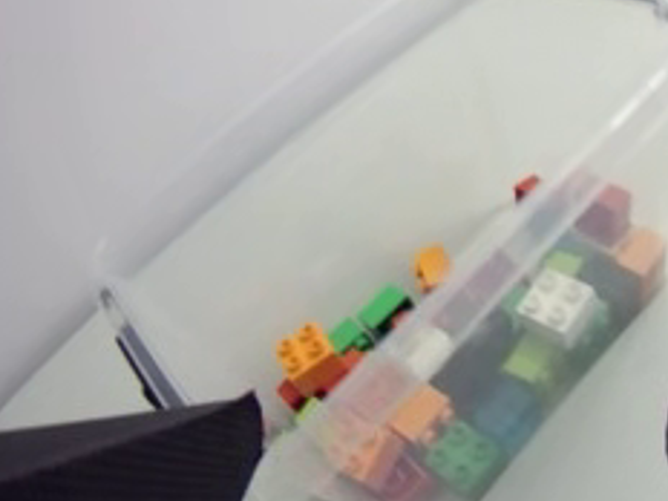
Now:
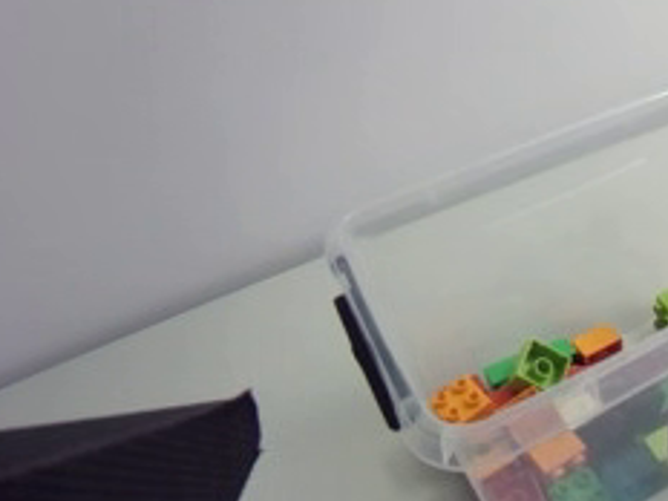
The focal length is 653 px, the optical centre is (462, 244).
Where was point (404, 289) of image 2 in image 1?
[194, 292]
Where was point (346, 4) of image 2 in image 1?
[67, 5]
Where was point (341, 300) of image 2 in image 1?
[120, 341]
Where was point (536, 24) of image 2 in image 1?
out of view
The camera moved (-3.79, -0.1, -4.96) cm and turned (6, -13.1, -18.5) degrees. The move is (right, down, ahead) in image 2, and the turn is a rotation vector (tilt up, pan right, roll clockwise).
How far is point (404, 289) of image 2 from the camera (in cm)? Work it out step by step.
Match in image 1: (194, 292)
Lens distortion: too large to triangulate
Estimated depth: about 40.2 cm
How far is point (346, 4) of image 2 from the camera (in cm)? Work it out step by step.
Match in image 1: (67, 5)
Lens distortion: too large to triangulate
Estimated depth: about 55.5 cm
